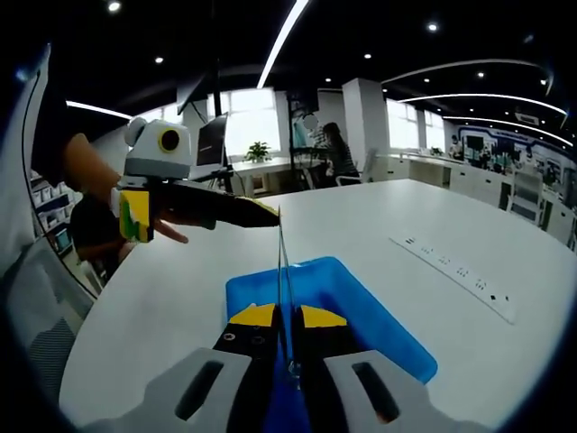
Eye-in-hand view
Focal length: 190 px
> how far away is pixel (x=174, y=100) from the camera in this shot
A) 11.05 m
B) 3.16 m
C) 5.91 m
B
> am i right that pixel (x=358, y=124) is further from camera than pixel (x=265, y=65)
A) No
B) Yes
B
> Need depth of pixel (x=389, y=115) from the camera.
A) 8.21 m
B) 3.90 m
B
